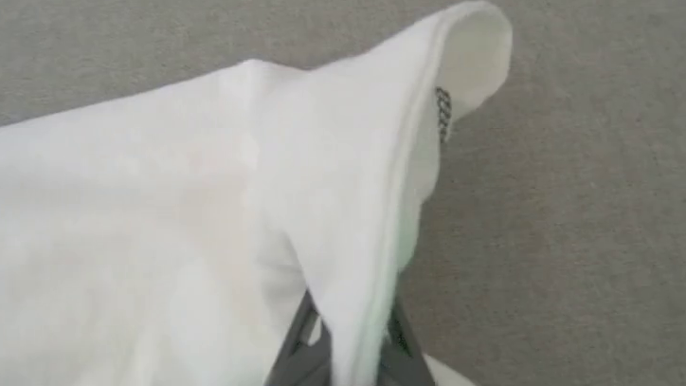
Prompt: Distance from point (105, 268) to point (55, 292) in cm? Just the number.
Response: 2.0

Prompt: How far does the camera sit from point (105, 268) in cm? Just the number.
Response: 17.2

Prompt: depth from camera for point (57, 313)
Measure in cm. Just the number.
Response: 16.7

Prompt: How far away from the viewer does point (23, 384) sit in cm? Just the number.
Response: 15.9

Prompt: Which object lies further away from the lens, point (57, 234) or point (640, 10)?
Response: point (640, 10)

Prompt: What is the distance between the camera and point (55, 292) in cm? Just the number.
Response: 17.0

